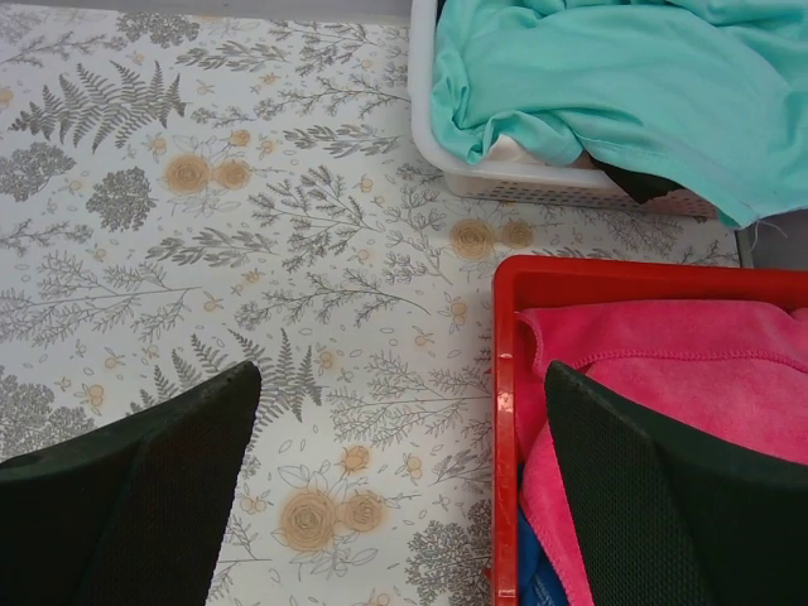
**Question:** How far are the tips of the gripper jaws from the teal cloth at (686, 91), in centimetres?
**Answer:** Roughly 31.7 centimetres.

